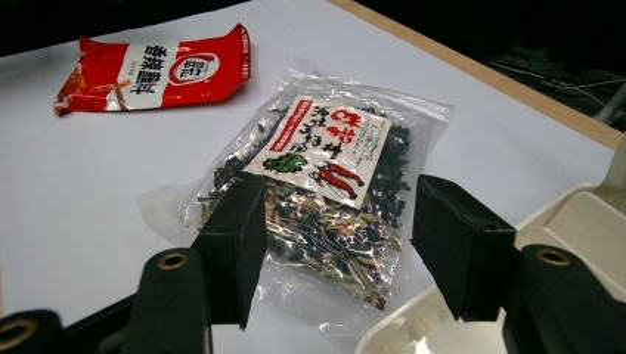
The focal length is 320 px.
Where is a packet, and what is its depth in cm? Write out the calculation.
Location: (129, 77)
Endpoints: (69, 77), (249, 61)
Size in pixels = sqrt((249 - 69)**2 + (77 - 61)**2) = 181 px
Actual size ~ 20.5 cm
Depth = focal length * actual size / size in pixels = 320 * 20.5 / 181 = 36.2 cm
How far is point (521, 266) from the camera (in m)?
0.066
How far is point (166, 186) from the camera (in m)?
0.257
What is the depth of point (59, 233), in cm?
24.9
